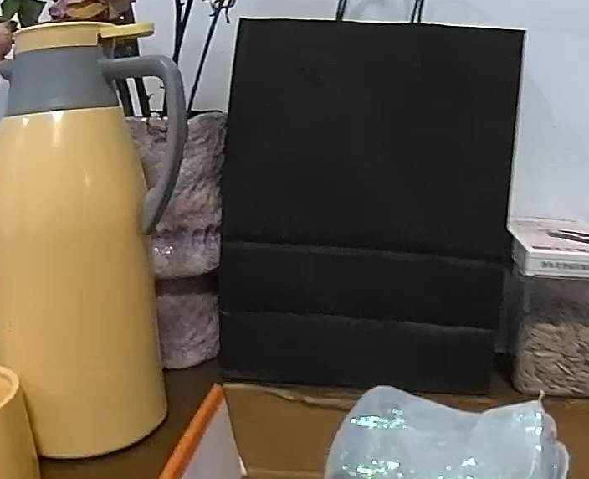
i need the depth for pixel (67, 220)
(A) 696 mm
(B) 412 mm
B
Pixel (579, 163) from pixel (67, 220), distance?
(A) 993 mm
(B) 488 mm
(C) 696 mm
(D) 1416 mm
B
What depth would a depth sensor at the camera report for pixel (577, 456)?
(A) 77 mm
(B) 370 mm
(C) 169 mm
B
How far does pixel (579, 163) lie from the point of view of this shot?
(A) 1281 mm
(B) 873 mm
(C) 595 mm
C
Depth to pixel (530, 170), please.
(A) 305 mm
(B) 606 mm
B
